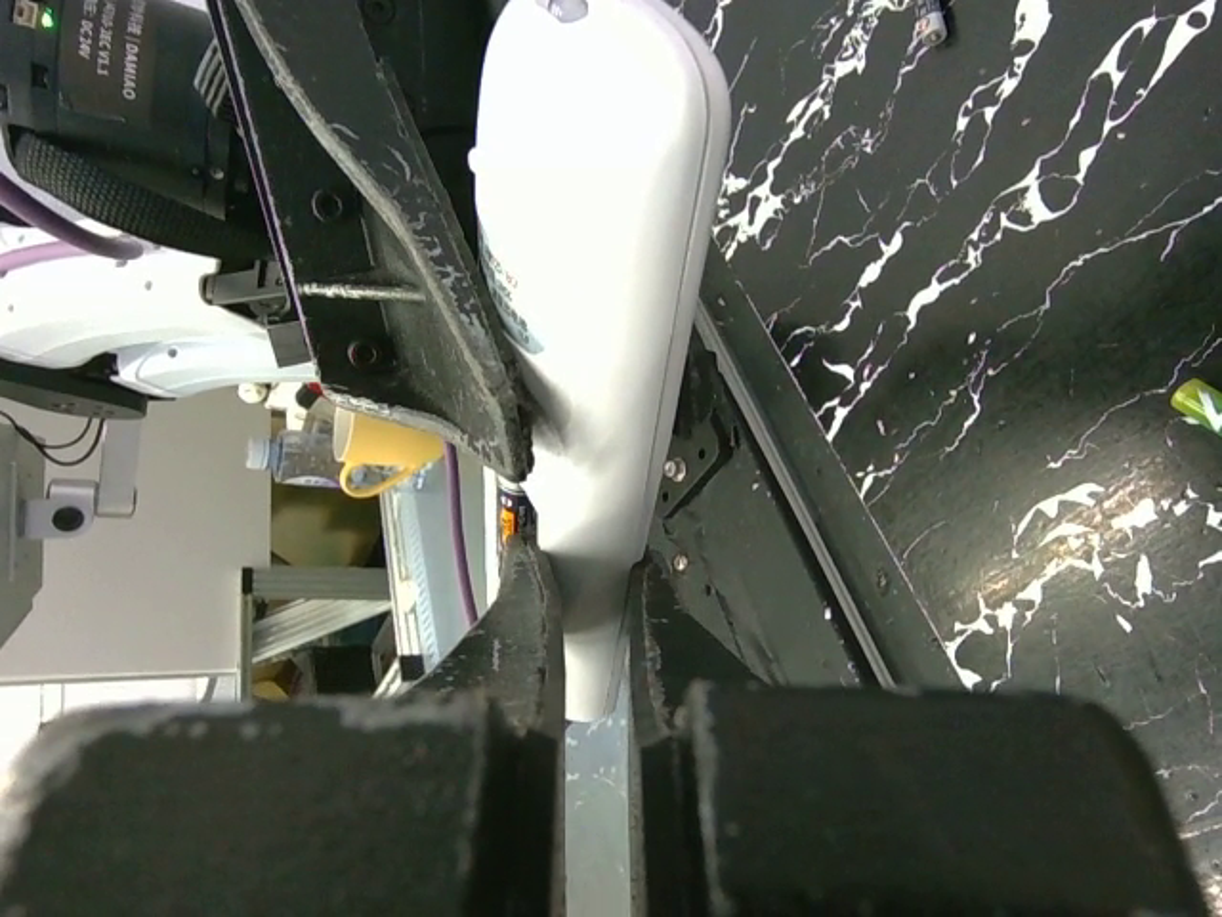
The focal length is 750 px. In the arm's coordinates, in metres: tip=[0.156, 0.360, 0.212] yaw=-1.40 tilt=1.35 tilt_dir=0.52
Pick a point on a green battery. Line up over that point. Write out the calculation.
Green battery: pixel (1194, 400)
Where the gripper would land: (1098, 610)
Error right in the picture ~ 0.044 m
Error up in the picture ~ 0.059 m
Picture right, in the arm's axes = (cos(yaw), sin(yaw)) = (cos(-1.40), sin(-1.40)) = (0.170, -0.985)
Picture up, in the arm's axes = (-sin(yaw), cos(yaw)) = (0.985, 0.170)
Move = error right * picture right + error up * picture up = 0.044 * (0.170, -0.985) + 0.059 * (0.985, 0.170) = (0.066, -0.033) m
New position = tip + move = (0.156, 0.360) + (0.066, -0.033) = (0.222, 0.327) m
Distance to move = sqrt(0.066**2 + (-0.033)**2) = 0.074 m
Already lined up (within 0.02 m)? 0.074 >= 0.02, so no
